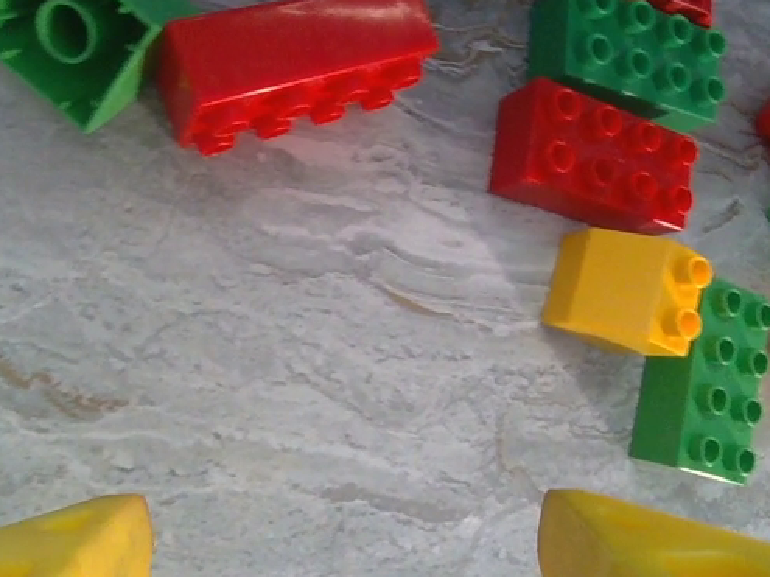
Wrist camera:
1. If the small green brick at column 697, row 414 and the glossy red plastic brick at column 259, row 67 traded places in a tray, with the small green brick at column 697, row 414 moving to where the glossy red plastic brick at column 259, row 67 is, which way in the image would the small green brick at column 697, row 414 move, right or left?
left
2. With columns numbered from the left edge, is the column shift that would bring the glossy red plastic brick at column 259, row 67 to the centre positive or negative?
positive
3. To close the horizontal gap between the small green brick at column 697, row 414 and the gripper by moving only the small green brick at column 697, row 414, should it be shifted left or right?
left
